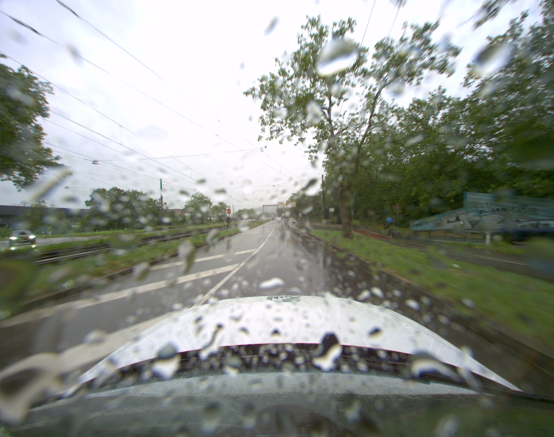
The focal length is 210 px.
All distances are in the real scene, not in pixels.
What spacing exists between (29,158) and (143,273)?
77.9 feet

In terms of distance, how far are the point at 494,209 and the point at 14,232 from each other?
91703 mm

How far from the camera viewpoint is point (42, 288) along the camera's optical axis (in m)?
4.11

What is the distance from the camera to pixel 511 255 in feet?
26.7

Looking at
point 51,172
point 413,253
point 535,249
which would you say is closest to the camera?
point 413,253

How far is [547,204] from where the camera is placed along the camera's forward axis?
14.4m

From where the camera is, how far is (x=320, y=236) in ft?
47.2

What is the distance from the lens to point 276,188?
73703 mm

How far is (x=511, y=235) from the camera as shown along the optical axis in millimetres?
12420

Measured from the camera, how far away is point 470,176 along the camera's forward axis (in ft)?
67.9

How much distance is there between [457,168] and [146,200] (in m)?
71.4

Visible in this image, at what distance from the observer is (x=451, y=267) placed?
5.97m

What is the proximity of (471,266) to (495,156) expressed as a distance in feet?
60.5

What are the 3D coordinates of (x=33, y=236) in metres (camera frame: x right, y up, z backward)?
(-28.46, -2.25, -23.86)

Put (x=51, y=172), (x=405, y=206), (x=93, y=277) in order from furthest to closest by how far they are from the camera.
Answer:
(x=405, y=206) > (x=51, y=172) > (x=93, y=277)

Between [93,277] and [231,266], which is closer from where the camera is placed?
[93,277]

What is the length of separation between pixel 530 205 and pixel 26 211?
8402 centimetres

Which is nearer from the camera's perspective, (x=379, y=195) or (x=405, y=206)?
(x=405, y=206)

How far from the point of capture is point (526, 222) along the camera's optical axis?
1289cm

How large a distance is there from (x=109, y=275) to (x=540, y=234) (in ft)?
64.9

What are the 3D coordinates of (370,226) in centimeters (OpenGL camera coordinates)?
(1315, -131, -3033)

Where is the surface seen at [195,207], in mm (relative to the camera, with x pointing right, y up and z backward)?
(-32916, 3766, -79435)

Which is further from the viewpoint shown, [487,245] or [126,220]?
[126,220]
